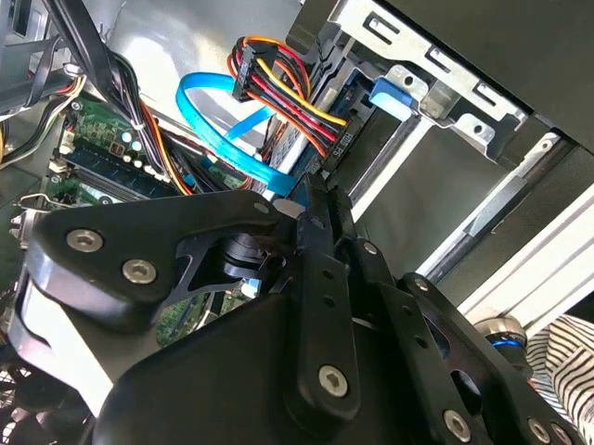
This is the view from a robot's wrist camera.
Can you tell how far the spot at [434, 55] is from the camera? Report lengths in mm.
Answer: The spot at [434, 55] sits about 124 mm away.
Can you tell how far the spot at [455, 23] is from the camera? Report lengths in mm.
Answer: The spot at [455, 23] sits about 116 mm away.
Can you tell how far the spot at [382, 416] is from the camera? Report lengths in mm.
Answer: The spot at [382, 416] sits about 72 mm away.
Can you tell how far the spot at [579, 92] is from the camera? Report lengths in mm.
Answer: The spot at [579, 92] sits about 126 mm away.
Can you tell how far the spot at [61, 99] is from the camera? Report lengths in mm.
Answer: The spot at [61, 99] sits about 272 mm away.
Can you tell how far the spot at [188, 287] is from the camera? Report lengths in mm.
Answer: The spot at [188, 287] sits about 105 mm away.
